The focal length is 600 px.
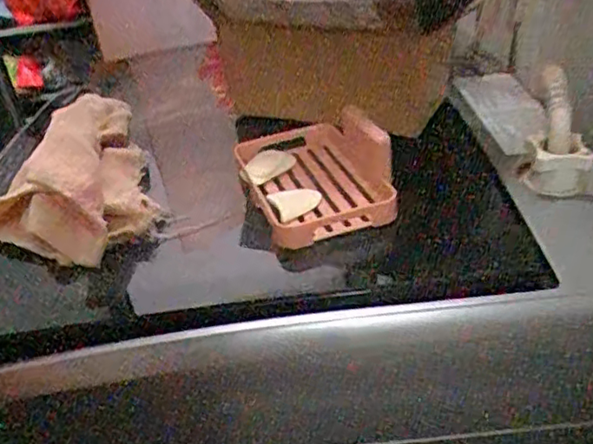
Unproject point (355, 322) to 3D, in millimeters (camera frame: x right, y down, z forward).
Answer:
(34, 57, 346)

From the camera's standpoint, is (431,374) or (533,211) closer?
(431,374)

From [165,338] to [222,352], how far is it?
34mm

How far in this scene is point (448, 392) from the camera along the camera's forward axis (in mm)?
356

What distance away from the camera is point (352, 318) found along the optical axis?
1.133ft

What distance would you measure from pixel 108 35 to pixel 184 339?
504 millimetres

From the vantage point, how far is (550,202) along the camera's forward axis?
0.426 metres

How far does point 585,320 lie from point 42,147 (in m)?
0.362

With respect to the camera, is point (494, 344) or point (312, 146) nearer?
point (494, 344)

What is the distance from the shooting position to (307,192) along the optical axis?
0.420 meters

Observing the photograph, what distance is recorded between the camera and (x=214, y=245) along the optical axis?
1.393ft

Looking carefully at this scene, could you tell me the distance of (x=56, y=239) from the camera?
40.0cm

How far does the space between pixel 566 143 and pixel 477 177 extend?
0.071 meters

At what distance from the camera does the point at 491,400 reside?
35.7 centimetres

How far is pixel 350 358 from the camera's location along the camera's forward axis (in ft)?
1.144

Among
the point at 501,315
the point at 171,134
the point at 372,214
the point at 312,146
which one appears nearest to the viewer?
the point at 501,315

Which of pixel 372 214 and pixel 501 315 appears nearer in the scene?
pixel 501 315

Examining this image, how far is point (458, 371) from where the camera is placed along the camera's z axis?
35.1 cm

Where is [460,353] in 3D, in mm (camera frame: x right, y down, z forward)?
(93, 75, 346)

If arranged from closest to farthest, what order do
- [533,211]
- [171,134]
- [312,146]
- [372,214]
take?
[372,214] < [533,211] < [312,146] < [171,134]

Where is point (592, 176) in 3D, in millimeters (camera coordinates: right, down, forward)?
(206, -32, 428)

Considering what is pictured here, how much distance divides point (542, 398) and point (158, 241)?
0.259 meters

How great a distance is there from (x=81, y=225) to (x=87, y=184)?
28 mm
